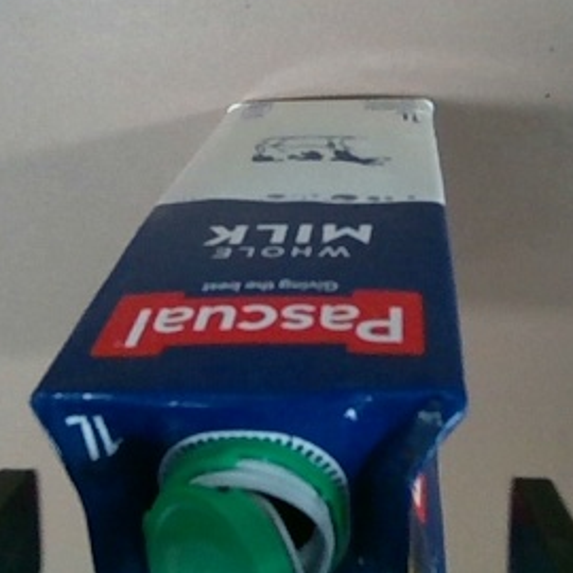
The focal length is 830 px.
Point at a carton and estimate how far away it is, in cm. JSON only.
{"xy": [276, 268], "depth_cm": 16.4}
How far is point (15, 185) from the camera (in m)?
0.32
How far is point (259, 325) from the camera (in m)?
0.14
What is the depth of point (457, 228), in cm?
31.9
